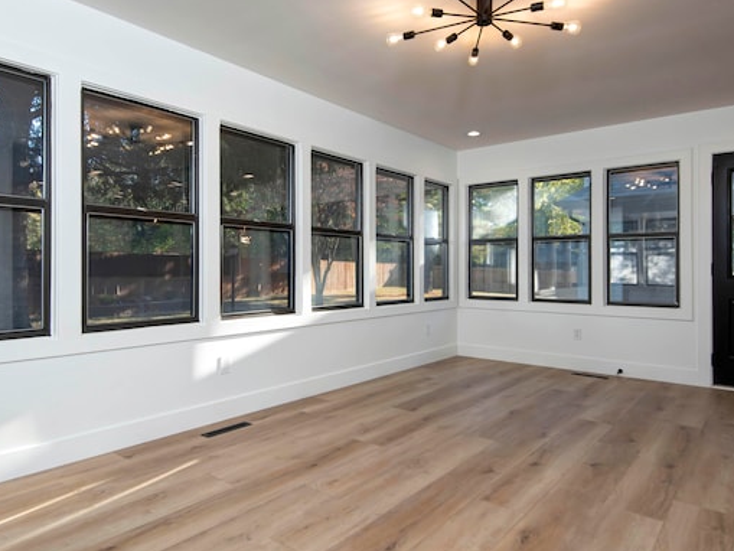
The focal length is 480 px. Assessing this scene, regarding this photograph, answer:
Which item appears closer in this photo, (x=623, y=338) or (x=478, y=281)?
(x=623, y=338)

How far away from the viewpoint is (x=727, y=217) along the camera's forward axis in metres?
4.67

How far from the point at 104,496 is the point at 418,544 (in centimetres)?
163

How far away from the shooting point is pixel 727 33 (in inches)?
124

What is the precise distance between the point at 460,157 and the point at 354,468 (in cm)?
469

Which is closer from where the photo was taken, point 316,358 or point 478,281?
point 316,358

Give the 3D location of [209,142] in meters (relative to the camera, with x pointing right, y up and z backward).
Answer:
(-1.16, 0.99, -3.59)

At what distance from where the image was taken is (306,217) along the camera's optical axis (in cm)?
434

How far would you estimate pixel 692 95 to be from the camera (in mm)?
4330

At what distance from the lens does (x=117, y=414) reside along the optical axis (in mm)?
3146

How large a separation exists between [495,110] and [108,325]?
3.87m

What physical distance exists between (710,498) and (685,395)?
2.29m

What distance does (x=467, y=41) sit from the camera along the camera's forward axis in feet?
10.8

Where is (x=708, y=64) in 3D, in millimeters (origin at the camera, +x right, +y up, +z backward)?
(2617, 1619, -3637)

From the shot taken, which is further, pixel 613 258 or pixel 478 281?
pixel 478 281

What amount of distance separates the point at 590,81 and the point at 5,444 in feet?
15.7

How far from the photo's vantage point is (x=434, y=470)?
9.35 ft

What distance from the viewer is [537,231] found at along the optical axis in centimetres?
588

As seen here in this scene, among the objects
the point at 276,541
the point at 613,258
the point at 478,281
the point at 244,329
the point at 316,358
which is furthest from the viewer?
the point at 478,281

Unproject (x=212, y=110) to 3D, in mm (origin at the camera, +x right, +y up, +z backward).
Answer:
(-1152, 1236, -3619)

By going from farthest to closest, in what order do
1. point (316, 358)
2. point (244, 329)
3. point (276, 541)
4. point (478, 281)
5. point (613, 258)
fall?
point (478, 281) → point (613, 258) → point (316, 358) → point (244, 329) → point (276, 541)

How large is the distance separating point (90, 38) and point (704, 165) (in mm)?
5400

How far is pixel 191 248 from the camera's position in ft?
11.7
